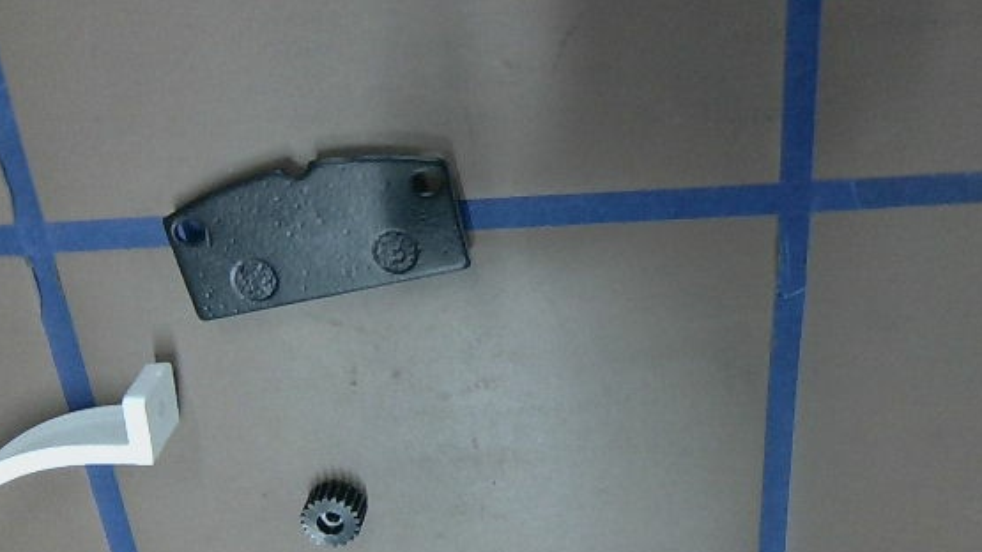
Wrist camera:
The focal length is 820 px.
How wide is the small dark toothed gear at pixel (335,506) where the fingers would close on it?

0.9 inches

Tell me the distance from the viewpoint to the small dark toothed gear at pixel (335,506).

11.3 inches

